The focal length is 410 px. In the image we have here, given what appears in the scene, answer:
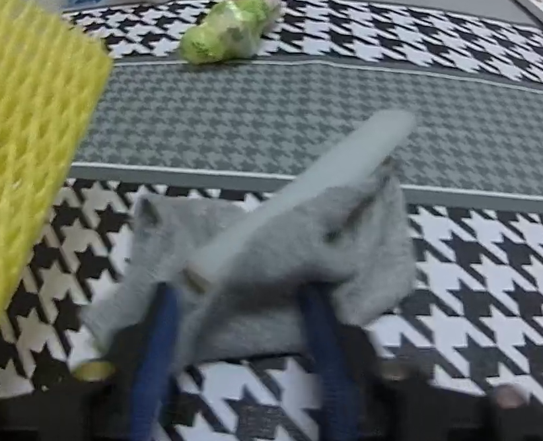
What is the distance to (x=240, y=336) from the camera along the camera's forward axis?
122 millimetres

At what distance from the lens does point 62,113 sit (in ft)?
0.374

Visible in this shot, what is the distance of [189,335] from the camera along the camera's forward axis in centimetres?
11.5

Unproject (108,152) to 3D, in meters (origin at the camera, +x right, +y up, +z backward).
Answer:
(-0.083, 0.034, -0.192)

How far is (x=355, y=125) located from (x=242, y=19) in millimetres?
98

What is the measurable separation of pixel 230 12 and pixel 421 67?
0.417 feet

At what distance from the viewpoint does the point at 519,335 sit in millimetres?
123

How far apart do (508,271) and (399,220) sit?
0.051m

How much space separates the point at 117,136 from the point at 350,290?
0.144 m

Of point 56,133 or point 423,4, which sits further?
point 423,4

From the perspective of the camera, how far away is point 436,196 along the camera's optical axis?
0.167m

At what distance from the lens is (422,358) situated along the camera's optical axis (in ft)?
0.401

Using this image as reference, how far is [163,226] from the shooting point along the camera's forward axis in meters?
0.147

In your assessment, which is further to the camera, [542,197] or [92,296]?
[542,197]

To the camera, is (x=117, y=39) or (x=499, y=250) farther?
(x=117, y=39)

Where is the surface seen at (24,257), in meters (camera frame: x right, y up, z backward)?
(-0.074, -0.012, -0.105)

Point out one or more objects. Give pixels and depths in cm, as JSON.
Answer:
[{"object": "pale foam tube", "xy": [306, 196], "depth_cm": 13.4}, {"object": "crumpled grey cloth", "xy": [293, 255], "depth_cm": 11.8}, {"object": "houndstooth tablecloth", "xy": [538, 269], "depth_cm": 14.0}, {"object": "green crumpled wrapper", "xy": [234, 34], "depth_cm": 22.5}]

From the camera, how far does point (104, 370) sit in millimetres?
76
